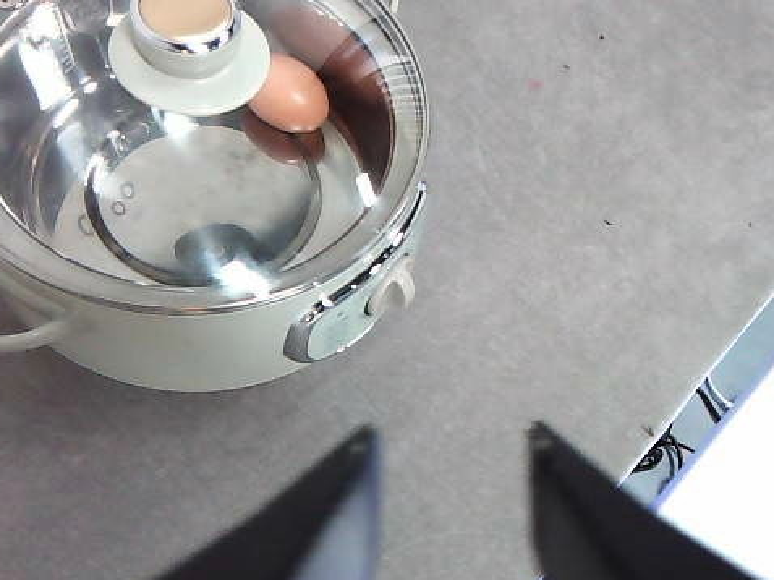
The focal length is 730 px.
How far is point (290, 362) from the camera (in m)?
0.400
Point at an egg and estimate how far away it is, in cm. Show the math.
Location: (292, 91)
Edge pixels: (278, 130), (309, 67)
Size in pixels = √((309 - 278)² + (130 - 67)²) = 70 px
Actual size ≈ 4.4 cm
Distance from the camera = focal length × actual size / size in pixels = 730 × 4.4 / 70 = 45.9 cm
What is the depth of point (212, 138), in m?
0.483
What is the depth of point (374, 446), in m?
0.452
